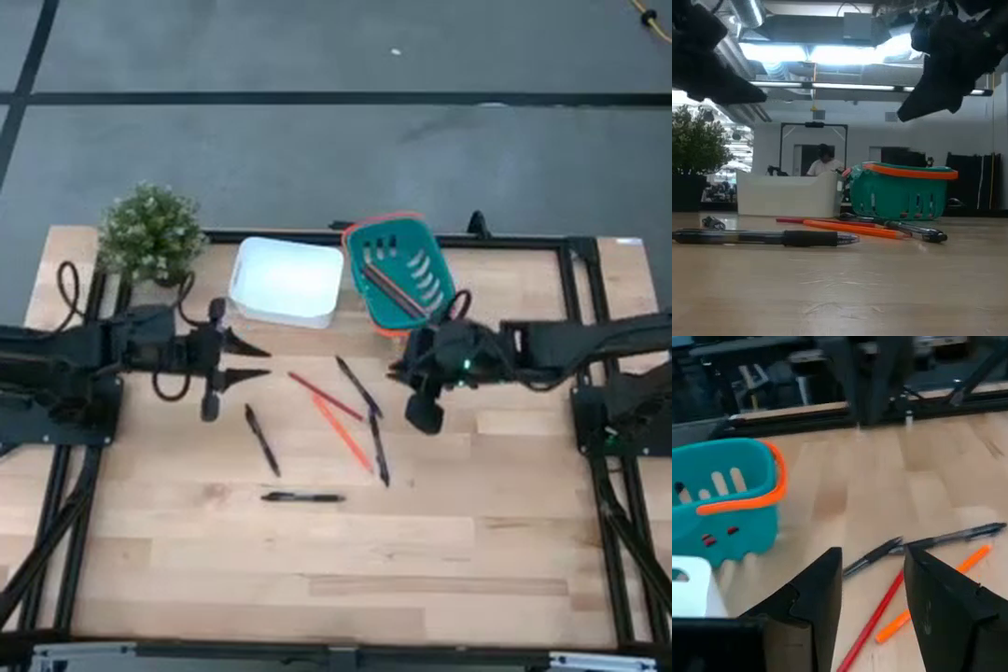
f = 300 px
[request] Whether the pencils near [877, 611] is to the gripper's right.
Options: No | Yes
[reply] Yes
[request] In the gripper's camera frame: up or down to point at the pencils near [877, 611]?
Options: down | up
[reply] down
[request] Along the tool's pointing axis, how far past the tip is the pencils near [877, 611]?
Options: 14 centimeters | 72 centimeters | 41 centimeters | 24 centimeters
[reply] 14 centimeters
